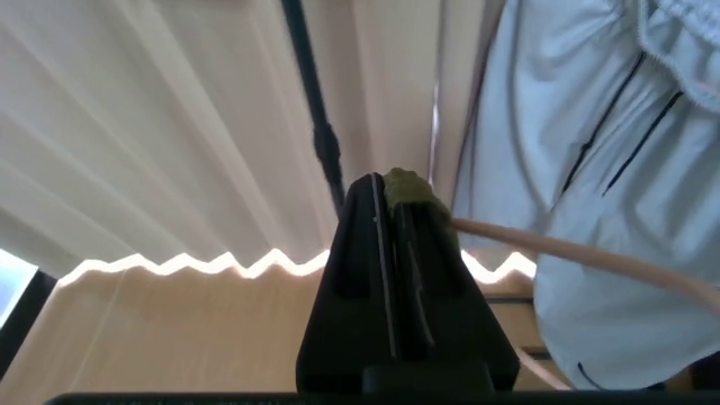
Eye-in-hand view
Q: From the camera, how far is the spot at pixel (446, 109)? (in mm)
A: I'd estimate 622 millimetres.
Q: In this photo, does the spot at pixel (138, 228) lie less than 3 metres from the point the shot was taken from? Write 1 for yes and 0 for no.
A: 1
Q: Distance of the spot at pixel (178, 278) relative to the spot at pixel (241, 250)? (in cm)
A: Close to 33.5 centimetres.
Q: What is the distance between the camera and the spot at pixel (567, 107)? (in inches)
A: Estimated at 19.1 inches.
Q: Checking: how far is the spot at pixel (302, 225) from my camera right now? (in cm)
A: 107.7 centimetres or so.
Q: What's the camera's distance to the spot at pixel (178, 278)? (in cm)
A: The spot at pixel (178, 278) sits about 139.1 centimetres away.
